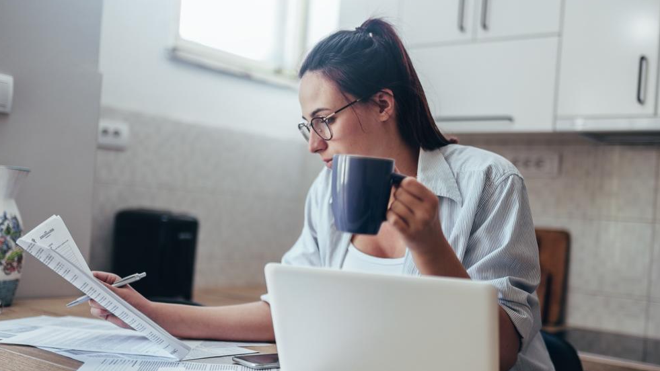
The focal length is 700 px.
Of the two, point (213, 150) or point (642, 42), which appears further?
point (213, 150)

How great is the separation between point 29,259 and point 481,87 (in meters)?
1.44

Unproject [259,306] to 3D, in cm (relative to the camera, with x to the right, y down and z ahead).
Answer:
(-13, 23, 131)

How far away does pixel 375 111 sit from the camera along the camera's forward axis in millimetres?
1378

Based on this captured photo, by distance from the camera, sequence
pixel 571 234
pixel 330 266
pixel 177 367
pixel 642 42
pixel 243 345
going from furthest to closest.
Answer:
pixel 571 234 → pixel 642 42 → pixel 330 266 → pixel 243 345 → pixel 177 367

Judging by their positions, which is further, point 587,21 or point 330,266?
point 587,21

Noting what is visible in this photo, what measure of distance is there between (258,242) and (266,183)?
0.78ft

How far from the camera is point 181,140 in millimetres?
2408

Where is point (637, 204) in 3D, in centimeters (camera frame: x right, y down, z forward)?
(103, 6, 231)

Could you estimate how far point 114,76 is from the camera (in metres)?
2.19

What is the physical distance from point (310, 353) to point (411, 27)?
5.73 feet

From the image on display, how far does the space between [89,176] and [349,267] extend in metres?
0.79

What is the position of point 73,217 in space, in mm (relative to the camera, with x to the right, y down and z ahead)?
(-651, 81, 1775)

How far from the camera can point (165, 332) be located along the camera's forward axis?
1001 mm

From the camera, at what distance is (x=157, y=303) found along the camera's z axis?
48.9 inches

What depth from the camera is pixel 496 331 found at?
2.55 feet

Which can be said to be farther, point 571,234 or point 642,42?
point 571,234

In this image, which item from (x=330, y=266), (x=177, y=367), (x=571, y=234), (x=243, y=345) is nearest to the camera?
(x=177, y=367)

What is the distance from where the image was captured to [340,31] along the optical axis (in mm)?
1443

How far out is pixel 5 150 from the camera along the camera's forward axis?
1625 millimetres

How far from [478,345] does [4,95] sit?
1280 millimetres

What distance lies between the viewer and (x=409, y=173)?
1.44 meters

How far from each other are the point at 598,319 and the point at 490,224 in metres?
1.38
